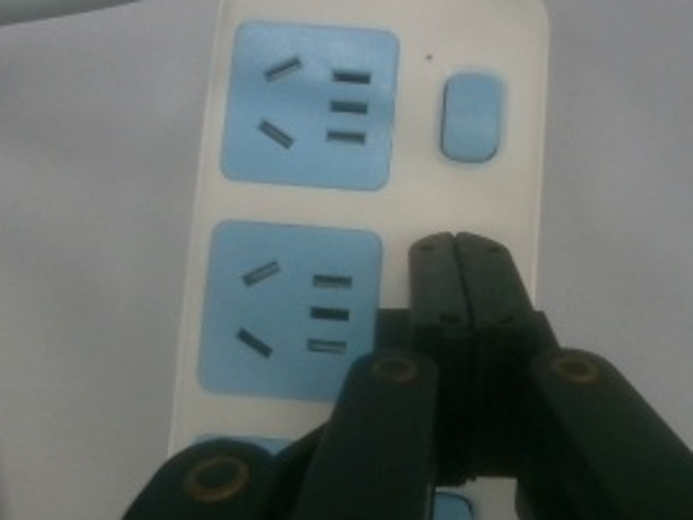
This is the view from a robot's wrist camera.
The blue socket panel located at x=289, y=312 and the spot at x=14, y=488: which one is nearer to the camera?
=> Pretty sure it's the blue socket panel located at x=289, y=312.
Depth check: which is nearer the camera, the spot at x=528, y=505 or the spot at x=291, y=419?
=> The spot at x=528, y=505 is closest.
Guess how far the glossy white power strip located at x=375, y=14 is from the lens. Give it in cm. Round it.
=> The glossy white power strip located at x=375, y=14 sits about 11 cm away.
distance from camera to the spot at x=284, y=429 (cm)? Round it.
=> Around 11 cm.
